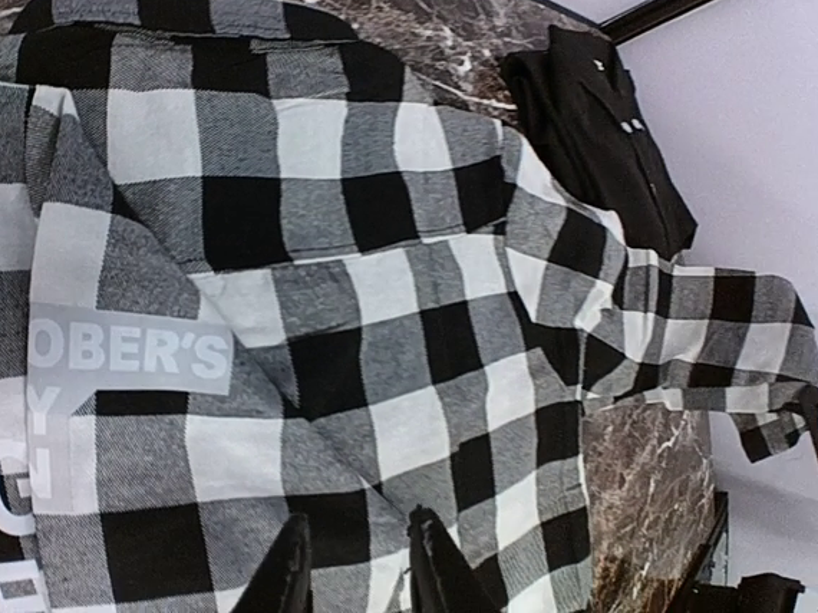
Operator: Depth to the cloth near <246, 286>, please. Report lengths in cm.
Robot: 20.1
Operator: How far in the gripper's pointing direction does the black garment near <581, 118> lie beyond the fingertips (cm)?
Robot: 30.0
Operator: Compared with the jaws, is the black garment near <581, 118> on the left or the right?
Robot: right
Operator: you need to point at the black garment near <581, 118> - up or down in your camera picture?
Robot: up
Operator: Should the end effector go left or right so it's aligned with the cloth near <246, 286>?
Robot: left
